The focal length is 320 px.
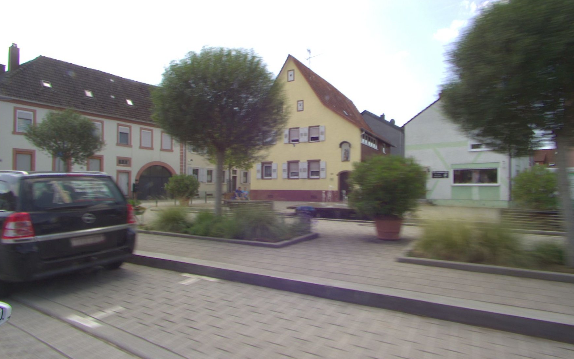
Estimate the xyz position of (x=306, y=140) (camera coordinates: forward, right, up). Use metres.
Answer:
(28.08, 1.71, 3.28)

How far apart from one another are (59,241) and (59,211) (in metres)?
0.35

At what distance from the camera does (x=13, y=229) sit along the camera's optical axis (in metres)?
3.99

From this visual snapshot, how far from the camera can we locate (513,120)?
201 inches

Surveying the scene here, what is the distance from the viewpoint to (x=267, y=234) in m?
7.28

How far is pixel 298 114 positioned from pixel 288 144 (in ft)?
9.03

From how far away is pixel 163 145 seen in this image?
103 ft

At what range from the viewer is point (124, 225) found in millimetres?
4940

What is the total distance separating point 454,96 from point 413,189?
2.54 metres

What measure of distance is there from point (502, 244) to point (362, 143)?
23483 millimetres

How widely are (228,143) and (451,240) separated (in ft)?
21.5

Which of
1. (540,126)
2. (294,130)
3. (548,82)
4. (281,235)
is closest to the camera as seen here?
(548,82)

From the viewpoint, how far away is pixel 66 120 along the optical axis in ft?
37.7

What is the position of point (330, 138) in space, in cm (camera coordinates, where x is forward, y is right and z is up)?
(2703, 364, 328)

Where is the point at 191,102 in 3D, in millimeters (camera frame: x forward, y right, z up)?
(7493, -2204, 1693)

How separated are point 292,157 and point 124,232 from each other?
2422 centimetres

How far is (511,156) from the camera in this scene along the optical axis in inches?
222

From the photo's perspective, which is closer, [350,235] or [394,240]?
[394,240]

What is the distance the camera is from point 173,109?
24.8 ft

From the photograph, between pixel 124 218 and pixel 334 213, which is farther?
pixel 334 213

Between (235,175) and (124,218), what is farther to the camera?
(235,175)

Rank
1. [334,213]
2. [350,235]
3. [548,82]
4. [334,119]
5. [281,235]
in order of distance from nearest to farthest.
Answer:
[548,82]
[281,235]
[350,235]
[334,213]
[334,119]

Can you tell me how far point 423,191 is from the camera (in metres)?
7.45
